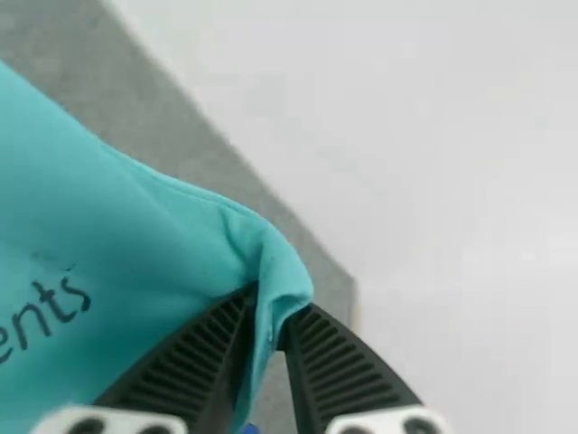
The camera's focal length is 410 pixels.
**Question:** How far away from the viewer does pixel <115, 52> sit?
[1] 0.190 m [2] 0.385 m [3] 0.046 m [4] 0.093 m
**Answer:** 2

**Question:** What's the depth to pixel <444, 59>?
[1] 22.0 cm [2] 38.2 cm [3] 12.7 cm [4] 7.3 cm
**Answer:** 2

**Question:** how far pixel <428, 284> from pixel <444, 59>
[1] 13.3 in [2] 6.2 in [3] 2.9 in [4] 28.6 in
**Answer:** 1

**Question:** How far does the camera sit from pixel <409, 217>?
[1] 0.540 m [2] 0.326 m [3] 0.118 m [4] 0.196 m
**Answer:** 1

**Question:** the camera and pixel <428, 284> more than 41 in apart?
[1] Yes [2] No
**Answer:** 2

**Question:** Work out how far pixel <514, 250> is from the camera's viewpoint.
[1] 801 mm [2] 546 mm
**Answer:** 2

